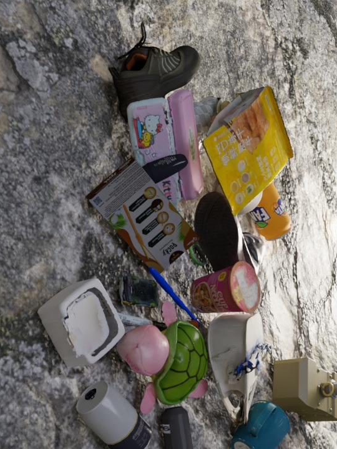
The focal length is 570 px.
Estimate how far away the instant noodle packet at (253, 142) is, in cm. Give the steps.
Edge pixels: (267, 86), (233, 214)
True size across the line of sight ≈ 25.3 cm
Size in the image = sqrt((267 - 233)^2 + (214 - 86)^2) = 132 px
Distance from the camera = focal length * true size / size in the image = 570 * 25.3 / 132 = 109.2 cm
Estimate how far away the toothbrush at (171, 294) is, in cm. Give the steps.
Edge pixels: (149, 267), (199, 327)
True size across the line of sight ≈ 14.0 cm
Size in the image = sqrt((199 - 149)^2 + (327 - 267)^2) = 78 px
Distance from the camera = focal length * true size / size in the image = 570 * 14.0 / 78 = 102.3 cm
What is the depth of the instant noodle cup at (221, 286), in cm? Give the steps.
Edge pixels: (190, 287), (260, 286)
True size across the line of sight ≈ 13.2 cm
Size in the image = sqrt((260 - 190)^2 + (287 - 286)^2) = 70 px
Distance from the camera = focal length * true size / size in the image = 570 * 13.2 / 70 = 107.5 cm
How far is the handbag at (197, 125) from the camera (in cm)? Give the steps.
Edge pixels: (208, 97), (176, 153)
True size across the line of sight ≈ 13.1 cm
Size in the image = sqrt((208 - 176)^2 + (153 - 97)^2) = 64 px
Distance from the camera = focal length * true size / size in the image = 570 * 13.1 / 64 = 116.7 cm
